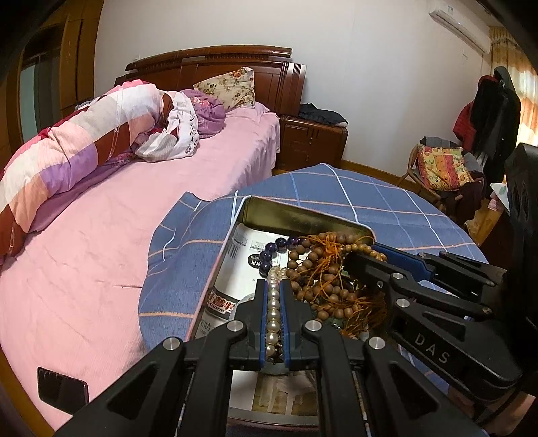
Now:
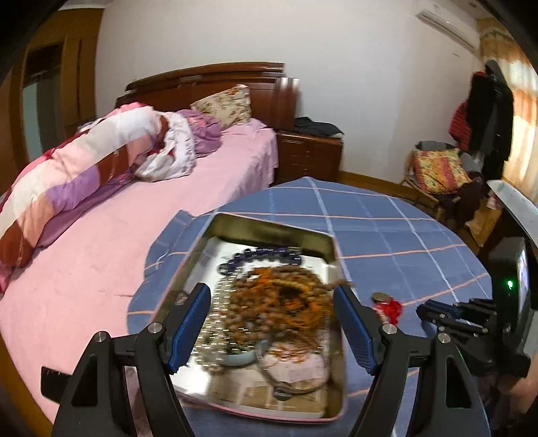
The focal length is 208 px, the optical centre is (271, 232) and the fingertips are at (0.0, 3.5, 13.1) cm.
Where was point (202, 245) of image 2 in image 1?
[232, 232]
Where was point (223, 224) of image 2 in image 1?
[251, 210]
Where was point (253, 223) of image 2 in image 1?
[283, 209]
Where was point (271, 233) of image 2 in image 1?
[303, 221]
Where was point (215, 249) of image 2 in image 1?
[243, 237]
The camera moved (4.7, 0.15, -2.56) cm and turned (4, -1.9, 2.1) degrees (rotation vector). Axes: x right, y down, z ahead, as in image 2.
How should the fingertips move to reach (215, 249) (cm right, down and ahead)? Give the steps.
Same point in image 1: (243, 237)
Lens distortion: small
Without the rotation = (243, 237) rotated by (-4, 1.9, -2.1) degrees = (250, 252)
Shift in x = 250 - 215 = 35 px
Pixels from centre = 250 - 271 = -21 px
Depth = (focal length × move right - pixels from centre × move ahead) / shift = (208 × 4.7 - (-21) × (-2.56)) / 35 = (977.6 - 53.76) / 35 = 923.84 / 35 = 26.4 cm
Right of the camera ≈ -7.3 cm
Down from the camera ≈ 2.3 cm
Offset = (right, down, depth) - fingertips = (-7.3, 2.3, 26.4) - (0.0, 3.5, 13.1) = (-7.3, -1.2, 13.3) cm
Between the fingers? no
